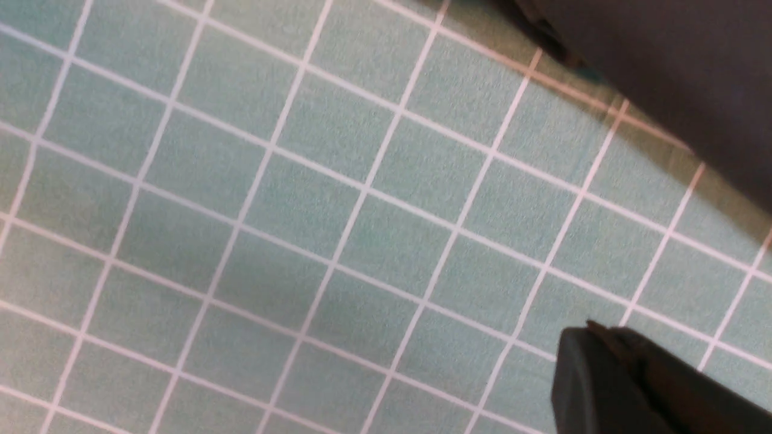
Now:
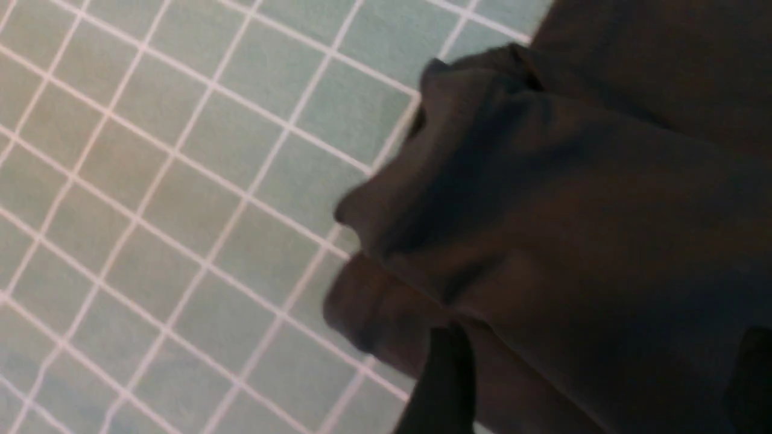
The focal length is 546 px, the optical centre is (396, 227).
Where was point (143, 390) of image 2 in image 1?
out of view
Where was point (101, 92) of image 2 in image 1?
out of view
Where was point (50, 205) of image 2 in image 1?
out of view
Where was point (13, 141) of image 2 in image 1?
out of view
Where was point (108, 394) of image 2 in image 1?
out of view
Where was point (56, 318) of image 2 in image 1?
out of view
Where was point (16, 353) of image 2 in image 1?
out of view
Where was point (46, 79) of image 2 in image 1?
out of view
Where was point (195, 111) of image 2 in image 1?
out of view
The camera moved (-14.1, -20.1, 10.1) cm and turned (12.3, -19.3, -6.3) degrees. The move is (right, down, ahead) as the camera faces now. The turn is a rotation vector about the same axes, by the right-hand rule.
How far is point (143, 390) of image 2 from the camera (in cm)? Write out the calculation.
Match in image 1: out of view, so can't triangulate
Depth: about 26.5 cm
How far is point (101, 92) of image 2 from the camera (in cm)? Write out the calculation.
Match in image 1: out of view, so can't triangulate
Depth: about 28.3 cm
